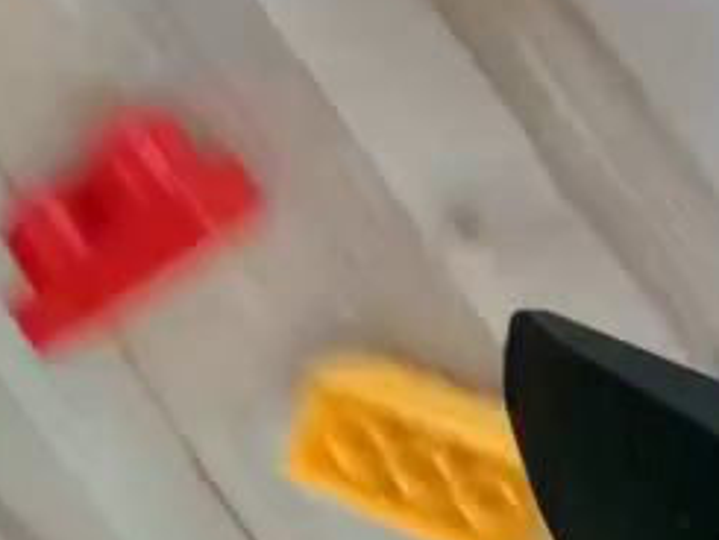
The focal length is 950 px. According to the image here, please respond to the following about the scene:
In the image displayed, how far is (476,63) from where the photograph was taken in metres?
0.219

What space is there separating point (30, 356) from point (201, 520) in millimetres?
70

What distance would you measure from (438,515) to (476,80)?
103 mm

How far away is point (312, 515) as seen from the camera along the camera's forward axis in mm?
274

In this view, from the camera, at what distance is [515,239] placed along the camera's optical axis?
9.17 inches

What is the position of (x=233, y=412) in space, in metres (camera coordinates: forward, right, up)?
(0.266, -0.036, -0.039)

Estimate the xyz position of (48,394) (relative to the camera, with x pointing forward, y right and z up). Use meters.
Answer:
(0.277, -0.093, -0.038)

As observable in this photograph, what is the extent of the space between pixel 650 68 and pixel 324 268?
8.6cm

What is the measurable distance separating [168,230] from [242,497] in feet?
0.317

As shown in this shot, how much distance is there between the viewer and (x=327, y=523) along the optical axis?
275mm

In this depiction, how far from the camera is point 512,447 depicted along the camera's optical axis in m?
0.233

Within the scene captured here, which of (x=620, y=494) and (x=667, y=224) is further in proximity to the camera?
(x=667, y=224)

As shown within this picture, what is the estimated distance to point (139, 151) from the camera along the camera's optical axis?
0.711 ft

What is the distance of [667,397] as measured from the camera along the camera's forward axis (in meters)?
0.091

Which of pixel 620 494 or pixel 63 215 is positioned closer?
pixel 620 494

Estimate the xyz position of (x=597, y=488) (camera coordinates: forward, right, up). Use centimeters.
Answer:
(9.8, 2.1, -2.0)

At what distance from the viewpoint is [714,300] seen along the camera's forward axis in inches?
9.08

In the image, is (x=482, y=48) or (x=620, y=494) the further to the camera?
(x=482, y=48)

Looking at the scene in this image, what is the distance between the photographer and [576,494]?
101 millimetres

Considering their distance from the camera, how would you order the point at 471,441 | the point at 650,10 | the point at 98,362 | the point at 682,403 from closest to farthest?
the point at 682,403 < the point at 650,10 < the point at 471,441 < the point at 98,362

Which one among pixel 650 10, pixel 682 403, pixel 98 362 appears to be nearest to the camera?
pixel 682 403

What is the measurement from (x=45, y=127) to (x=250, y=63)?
6.0 centimetres
